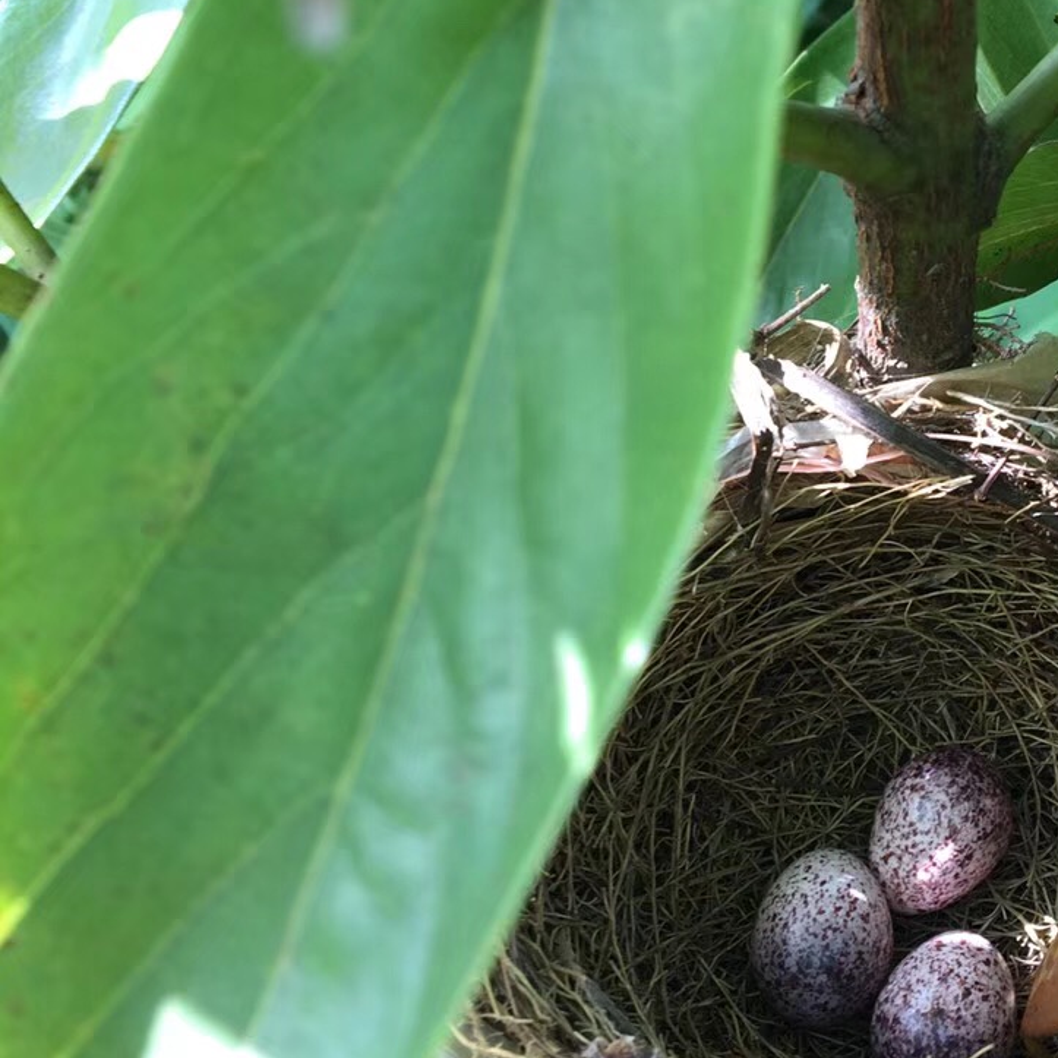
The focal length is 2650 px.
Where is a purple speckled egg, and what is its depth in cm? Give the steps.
Position in the image: (823, 938)
Endpoints: (817, 1025), (831, 850)
Span in pixels = √((831 − 817)² + (1025 − 850)²) = 176 px
True span ≈ 2.4 cm
Distance = focal length × true span / span in pixels = 2650 × 2.4 / 176 = 36.1 cm
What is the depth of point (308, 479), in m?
0.187
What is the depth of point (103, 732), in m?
0.187
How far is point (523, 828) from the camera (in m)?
0.179
